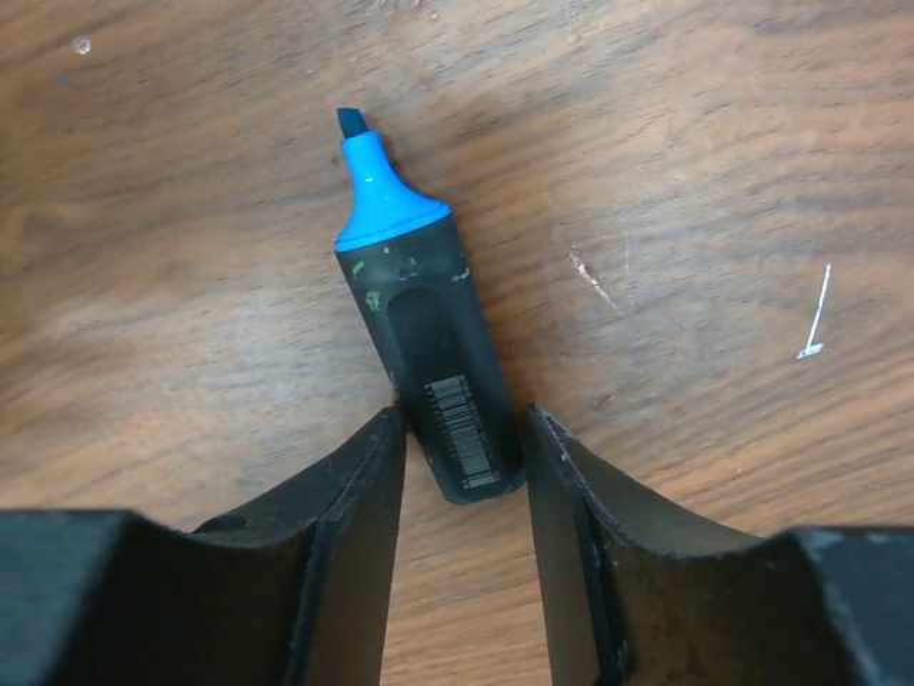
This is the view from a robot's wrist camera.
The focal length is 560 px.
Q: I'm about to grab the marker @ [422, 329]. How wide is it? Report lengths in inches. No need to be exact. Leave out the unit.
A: 1
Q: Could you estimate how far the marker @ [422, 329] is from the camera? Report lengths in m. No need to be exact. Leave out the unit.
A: 0.13
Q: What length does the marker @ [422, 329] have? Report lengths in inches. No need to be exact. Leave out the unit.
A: 4
